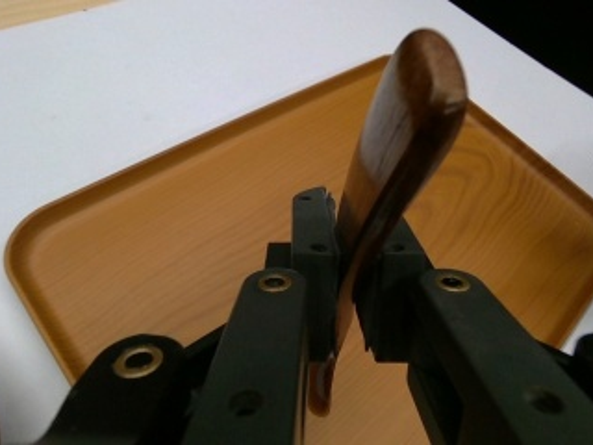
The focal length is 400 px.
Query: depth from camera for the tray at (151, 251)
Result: approximately 0.248m
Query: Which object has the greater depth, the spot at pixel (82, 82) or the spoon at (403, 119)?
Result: the spot at pixel (82, 82)
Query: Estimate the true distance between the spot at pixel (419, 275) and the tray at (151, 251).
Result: approximately 0.204m
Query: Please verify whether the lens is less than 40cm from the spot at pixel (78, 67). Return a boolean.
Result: true
